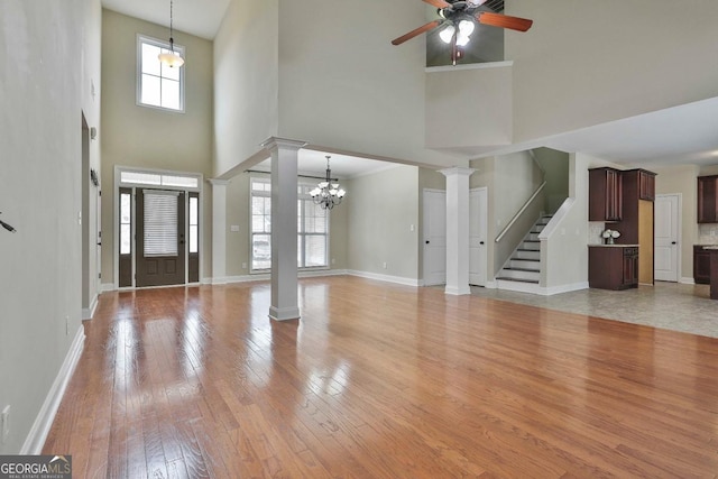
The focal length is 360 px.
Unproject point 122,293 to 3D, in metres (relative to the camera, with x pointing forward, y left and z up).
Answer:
(6.82, 4.51, -1.03)

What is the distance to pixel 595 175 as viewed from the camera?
7219 mm

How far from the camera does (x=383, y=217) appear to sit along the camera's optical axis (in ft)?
29.4

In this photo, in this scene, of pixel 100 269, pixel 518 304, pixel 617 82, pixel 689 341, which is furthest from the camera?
pixel 100 269

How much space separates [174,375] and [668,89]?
6.04 m

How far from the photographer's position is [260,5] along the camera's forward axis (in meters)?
5.12

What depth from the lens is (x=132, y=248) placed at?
7.26 meters

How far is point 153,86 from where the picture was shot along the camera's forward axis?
7.53 m

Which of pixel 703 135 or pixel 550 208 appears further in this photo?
pixel 550 208

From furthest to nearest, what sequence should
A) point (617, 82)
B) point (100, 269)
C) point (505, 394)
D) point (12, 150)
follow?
point (100, 269) → point (617, 82) → point (505, 394) → point (12, 150)

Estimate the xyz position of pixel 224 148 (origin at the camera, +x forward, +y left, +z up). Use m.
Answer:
(7.08, 2.66, 1.80)

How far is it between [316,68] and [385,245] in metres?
4.89

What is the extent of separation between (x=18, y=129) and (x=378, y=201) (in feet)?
25.5

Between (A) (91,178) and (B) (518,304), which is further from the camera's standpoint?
(B) (518,304)

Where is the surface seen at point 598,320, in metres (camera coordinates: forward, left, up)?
(4.67, -3.13, -1.06)

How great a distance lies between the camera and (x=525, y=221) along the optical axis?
8.23m

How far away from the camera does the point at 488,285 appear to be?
7543 mm

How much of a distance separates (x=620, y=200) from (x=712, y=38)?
13.7 ft

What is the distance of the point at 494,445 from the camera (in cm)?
189

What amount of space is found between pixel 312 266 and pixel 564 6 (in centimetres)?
745

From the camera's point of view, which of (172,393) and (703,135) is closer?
(172,393)

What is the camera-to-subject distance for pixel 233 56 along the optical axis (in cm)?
653

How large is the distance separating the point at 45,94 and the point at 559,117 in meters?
5.77
